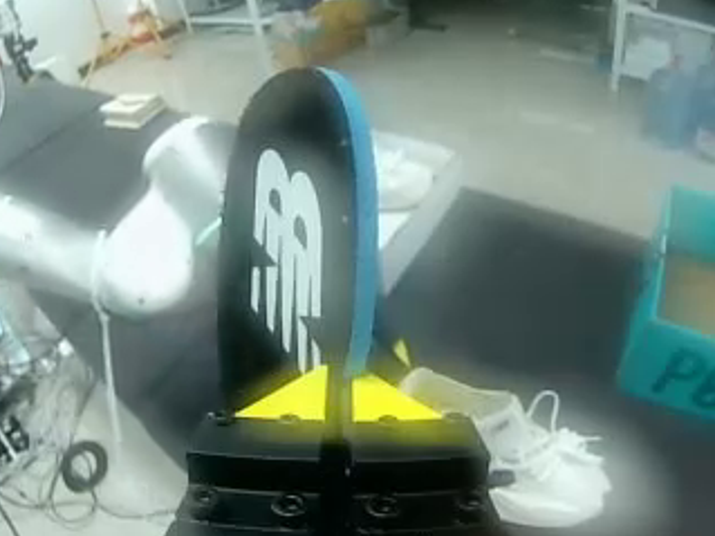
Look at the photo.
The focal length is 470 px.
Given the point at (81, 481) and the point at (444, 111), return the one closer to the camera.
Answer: the point at (81, 481)
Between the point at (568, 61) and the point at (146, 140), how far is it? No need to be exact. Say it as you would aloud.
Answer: nine feet
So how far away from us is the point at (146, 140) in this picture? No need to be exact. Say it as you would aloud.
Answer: four feet
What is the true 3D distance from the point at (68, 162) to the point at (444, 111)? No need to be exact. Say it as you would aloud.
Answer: seven feet
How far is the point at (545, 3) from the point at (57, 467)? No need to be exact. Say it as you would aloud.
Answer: sixteen feet
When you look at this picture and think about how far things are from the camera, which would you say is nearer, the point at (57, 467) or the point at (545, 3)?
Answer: the point at (57, 467)
